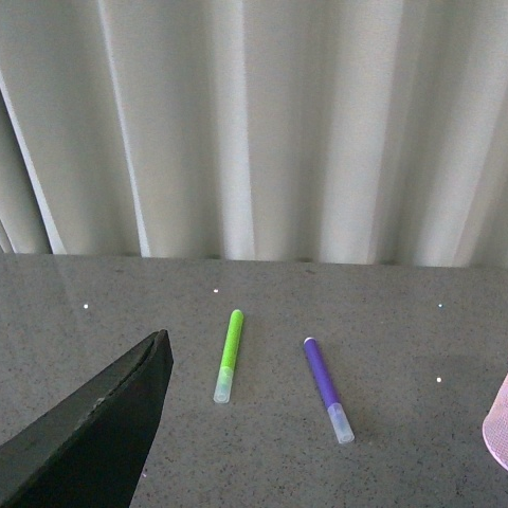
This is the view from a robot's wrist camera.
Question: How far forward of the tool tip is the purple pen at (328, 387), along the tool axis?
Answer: 23.3 cm

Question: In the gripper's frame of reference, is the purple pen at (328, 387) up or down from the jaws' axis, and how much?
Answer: 26.1 cm down

